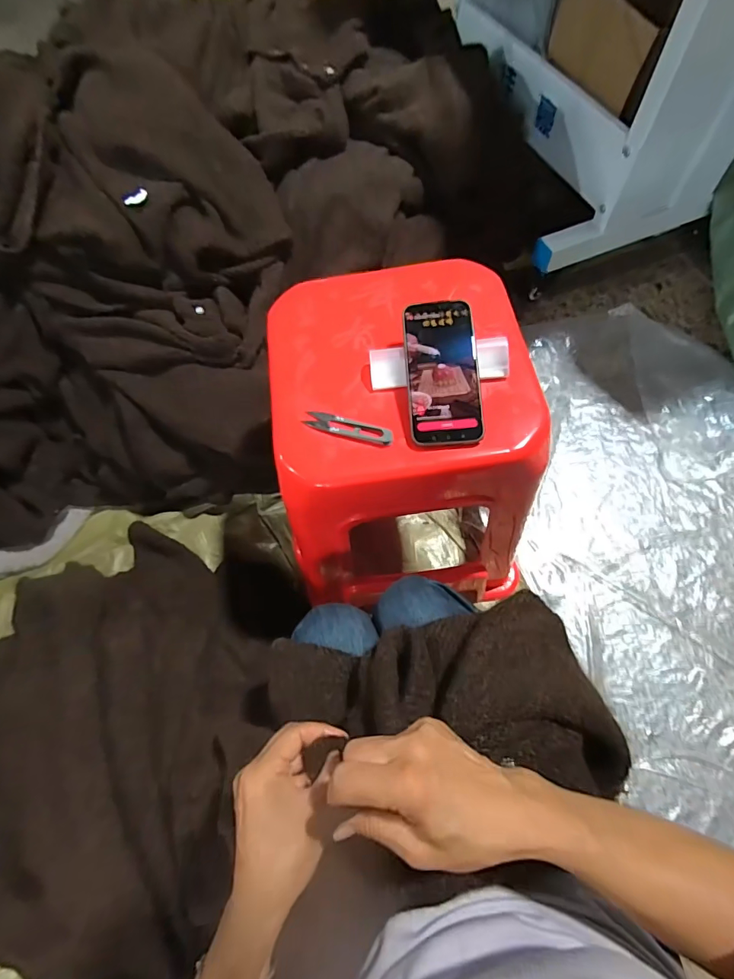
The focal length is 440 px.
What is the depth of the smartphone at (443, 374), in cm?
47.0
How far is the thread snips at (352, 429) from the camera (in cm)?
48.1
